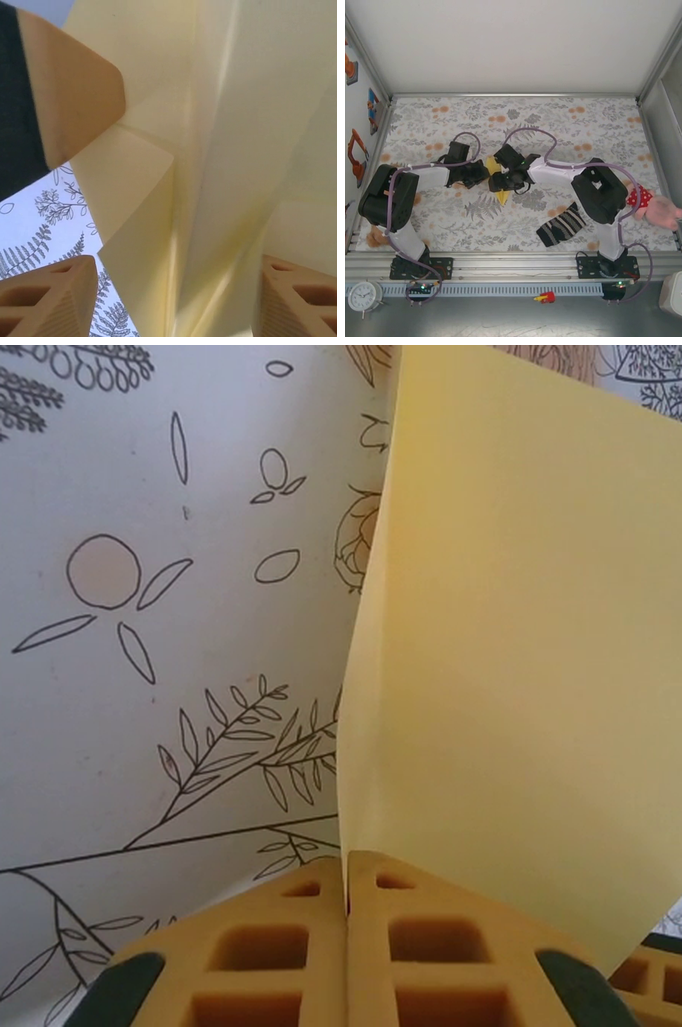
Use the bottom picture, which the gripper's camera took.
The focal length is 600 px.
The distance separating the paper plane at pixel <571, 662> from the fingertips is 2.1 in.
